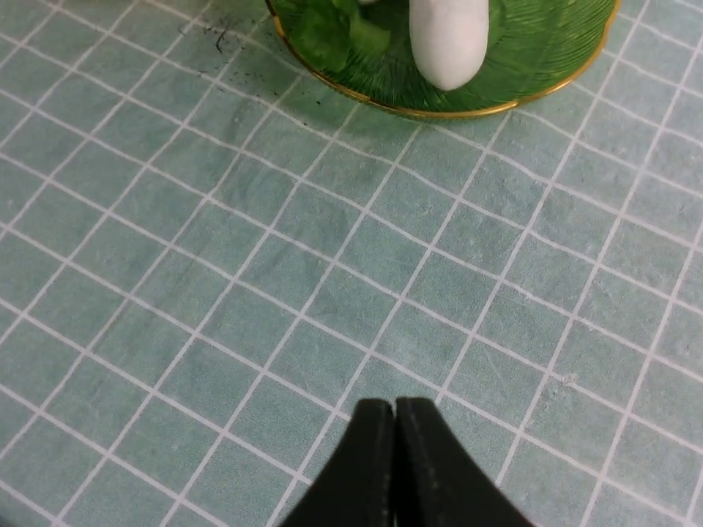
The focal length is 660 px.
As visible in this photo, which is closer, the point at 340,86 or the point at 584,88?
the point at 340,86

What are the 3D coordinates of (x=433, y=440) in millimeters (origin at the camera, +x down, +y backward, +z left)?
(26, -96, -12)

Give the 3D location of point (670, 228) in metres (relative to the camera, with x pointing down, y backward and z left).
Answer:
(-0.022, -0.419, -0.203)

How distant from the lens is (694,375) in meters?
0.38

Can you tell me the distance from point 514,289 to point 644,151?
140 millimetres

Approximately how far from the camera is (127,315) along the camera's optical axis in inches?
15.79

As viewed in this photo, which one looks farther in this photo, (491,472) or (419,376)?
(419,376)

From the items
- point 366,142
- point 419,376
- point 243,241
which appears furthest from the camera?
point 366,142

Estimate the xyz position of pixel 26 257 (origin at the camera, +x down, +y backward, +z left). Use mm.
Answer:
(-4, -419, 200)

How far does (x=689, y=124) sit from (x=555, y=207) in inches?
4.71

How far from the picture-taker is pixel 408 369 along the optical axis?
38.2cm

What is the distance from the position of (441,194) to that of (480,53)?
10.2 centimetres

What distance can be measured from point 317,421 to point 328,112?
214 mm

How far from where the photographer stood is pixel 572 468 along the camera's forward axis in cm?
35.7

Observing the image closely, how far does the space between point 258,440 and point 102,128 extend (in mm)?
242

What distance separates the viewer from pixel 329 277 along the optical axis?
0.41m

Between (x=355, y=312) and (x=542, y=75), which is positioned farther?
(x=542, y=75)

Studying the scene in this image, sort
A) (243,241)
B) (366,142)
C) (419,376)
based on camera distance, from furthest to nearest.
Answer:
(366,142) → (243,241) → (419,376)

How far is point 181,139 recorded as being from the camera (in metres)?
0.46

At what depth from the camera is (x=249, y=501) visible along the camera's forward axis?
1.161ft

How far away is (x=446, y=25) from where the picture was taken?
0.43 metres

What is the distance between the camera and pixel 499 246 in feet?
1.36

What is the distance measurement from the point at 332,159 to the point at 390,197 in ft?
0.16
